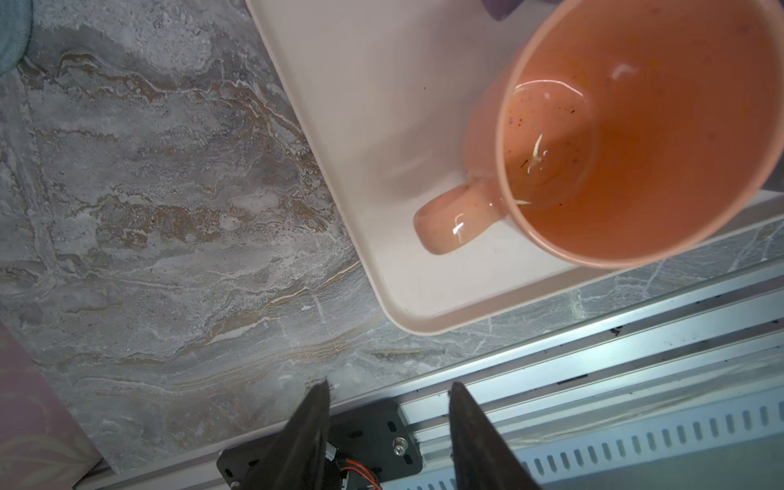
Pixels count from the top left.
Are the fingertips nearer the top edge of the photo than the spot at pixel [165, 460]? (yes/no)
Yes.

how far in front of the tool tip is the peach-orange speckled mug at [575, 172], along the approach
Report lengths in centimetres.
10.8 cm forward.

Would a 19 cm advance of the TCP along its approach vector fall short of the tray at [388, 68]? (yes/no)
no

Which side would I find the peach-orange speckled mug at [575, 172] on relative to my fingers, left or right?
Right, no doubt.

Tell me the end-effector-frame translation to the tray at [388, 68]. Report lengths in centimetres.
The TCP reaches the tray at [388, 68] after a tool-frame translation of 0.2 cm right, 10.1 cm up and 14.5 cm forward.

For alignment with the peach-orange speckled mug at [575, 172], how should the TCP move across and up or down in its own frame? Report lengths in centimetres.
The gripper should go 11.9 cm right and 4.6 cm up.

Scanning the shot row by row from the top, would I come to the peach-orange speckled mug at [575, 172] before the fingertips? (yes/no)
Yes.

